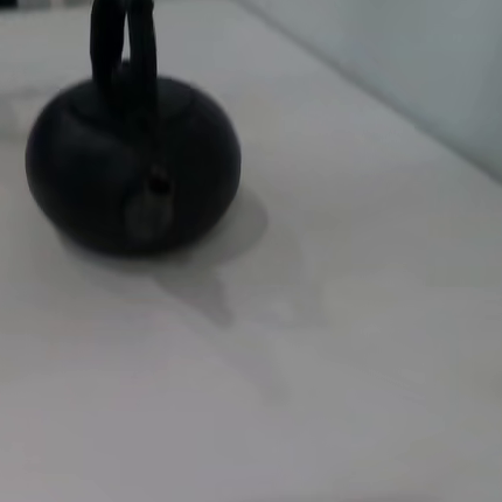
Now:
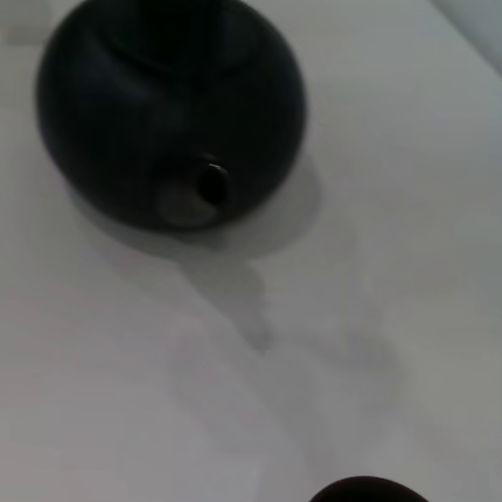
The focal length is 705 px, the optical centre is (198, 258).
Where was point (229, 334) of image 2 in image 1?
[198, 320]
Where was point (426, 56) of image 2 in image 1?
[344, 116]
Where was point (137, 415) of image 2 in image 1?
[128, 381]
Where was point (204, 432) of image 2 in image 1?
[183, 387]
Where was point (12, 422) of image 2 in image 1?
[29, 395]
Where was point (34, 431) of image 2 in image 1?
[47, 400]
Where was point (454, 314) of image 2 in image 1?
[381, 287]
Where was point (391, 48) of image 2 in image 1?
[315, 114]
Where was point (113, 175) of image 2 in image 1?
[91, 208]
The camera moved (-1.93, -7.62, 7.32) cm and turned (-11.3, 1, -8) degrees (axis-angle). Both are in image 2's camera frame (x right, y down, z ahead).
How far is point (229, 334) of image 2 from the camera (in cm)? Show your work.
Match in image 1: (198, 320)
Lens distortion: small
Without the rotation = (198, 320) rotated by (11.3, -1, 8) degrees = (187, 179)
Disparity in y = 179 - 334 = -155 px
Pixels from centre = 179 - 258 = -79 px
Depth = (focal length × move down - pixels from centre × move ahead) / disparity = (705 × (-7.62) - (-79) × 7.32) / (-155) = (-5372.1 - (-578.28)) / (-155) = -4793.82 / (-155) = 30.9 cm
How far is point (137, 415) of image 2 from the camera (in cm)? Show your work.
Match in image 1: (128, 381)
Lens distortion: small
Without the rotation = (128, 381) rotated by (11.3, -1, 8) degrees = (110, 230)
Disparity in y = 230 - 415 = -185 px
Pixels from centre = 230 - 258 = -28 px
Depth = (focal length × move down - pixels from centre × move ahead) / disparity = (705 × (-7.62) - (-28) × 7.32) / (-185) = (-5372.1 - (-204.96)) / (-185) = -5167.14 / (-185) = 27.9 cm
